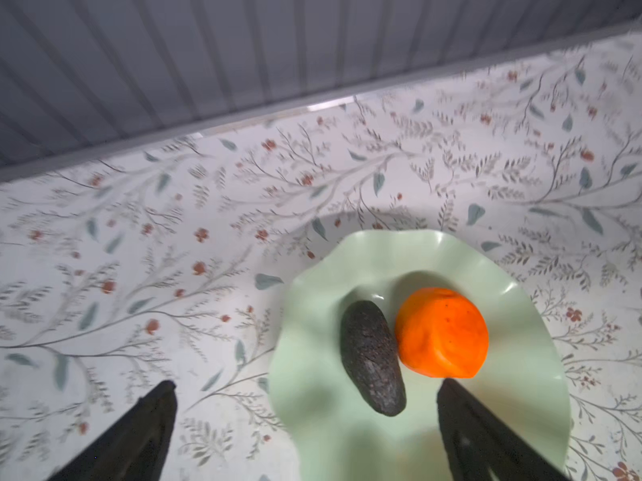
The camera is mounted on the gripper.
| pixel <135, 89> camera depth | 34.4 cm |
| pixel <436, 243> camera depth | 26.0 cm |
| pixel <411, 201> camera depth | 33.9 cm |
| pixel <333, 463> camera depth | 21.0 cm |
